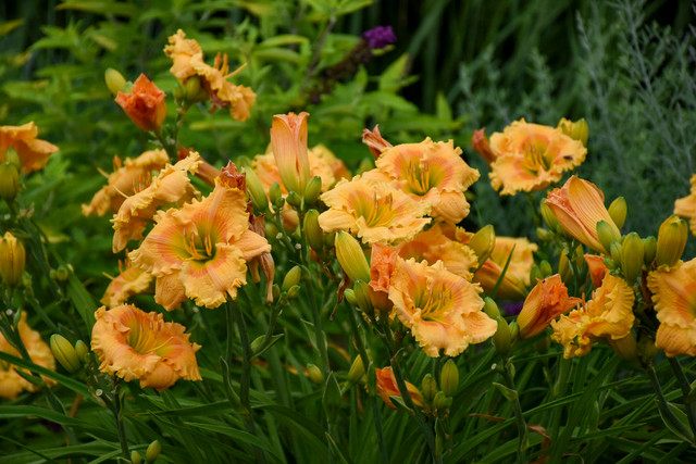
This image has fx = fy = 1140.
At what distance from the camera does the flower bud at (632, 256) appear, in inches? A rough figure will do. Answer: 42 inches
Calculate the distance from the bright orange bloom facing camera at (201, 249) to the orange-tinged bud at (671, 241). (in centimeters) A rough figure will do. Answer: 46 centimeters
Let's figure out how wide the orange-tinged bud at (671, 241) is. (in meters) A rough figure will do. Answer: 0.03 meters
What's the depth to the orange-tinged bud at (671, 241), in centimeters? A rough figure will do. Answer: 108 centimeters
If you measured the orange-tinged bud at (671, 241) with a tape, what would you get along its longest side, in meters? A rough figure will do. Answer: 0.05 meters
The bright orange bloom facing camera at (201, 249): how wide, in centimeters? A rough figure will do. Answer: 13 centimeters
